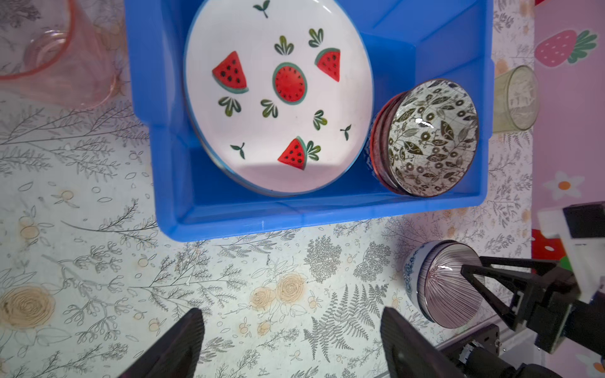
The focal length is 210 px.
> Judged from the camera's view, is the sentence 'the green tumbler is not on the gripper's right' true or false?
False
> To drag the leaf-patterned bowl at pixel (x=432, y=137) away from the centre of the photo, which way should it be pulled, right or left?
Right
